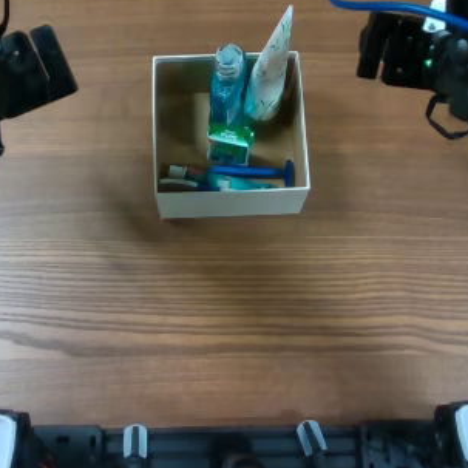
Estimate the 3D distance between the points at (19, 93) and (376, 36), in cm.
34.8
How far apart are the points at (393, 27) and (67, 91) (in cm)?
32.3
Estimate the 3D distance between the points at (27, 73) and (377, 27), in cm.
34.0
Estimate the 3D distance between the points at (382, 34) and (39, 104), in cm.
34.0
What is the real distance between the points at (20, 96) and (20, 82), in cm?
1.2
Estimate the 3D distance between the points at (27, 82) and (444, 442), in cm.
52.9
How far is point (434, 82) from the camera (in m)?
0.650
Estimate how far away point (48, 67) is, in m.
0.645
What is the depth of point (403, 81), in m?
0.697
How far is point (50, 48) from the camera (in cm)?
64.9
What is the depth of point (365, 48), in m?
0.703
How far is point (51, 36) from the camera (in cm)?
64.8
